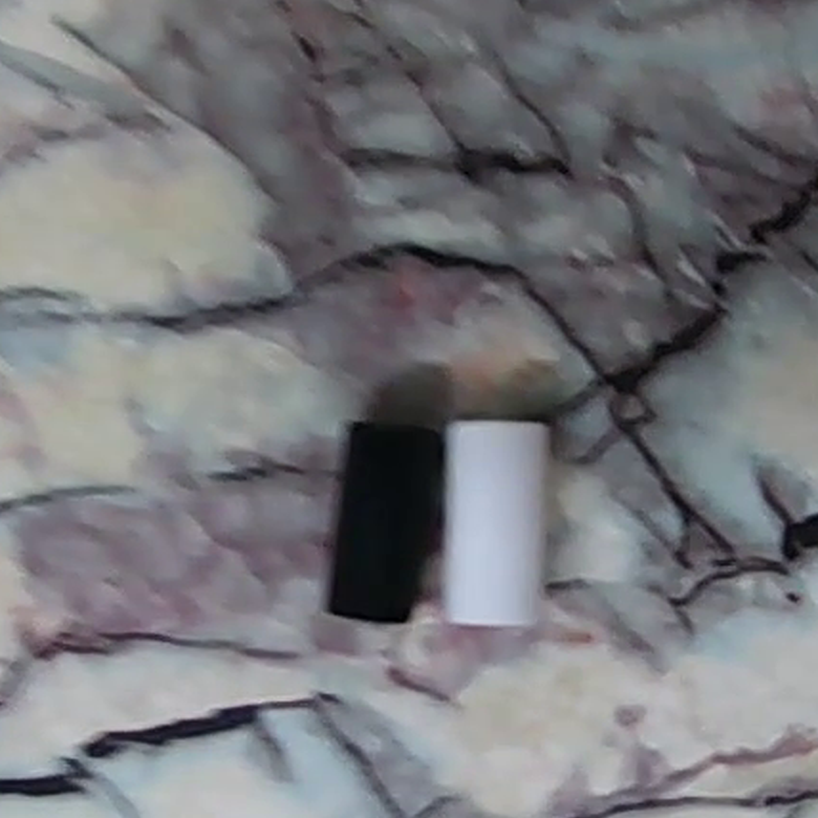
Q: From what you can see, is the white cap near <495, 516> narrow enough to fit between fingers opened to 0.03m?
a) No
b) Yes
A: b
Q: Is the black cap near <381, 516> under 0.031m wide?
a) No
b) Yes
A: b
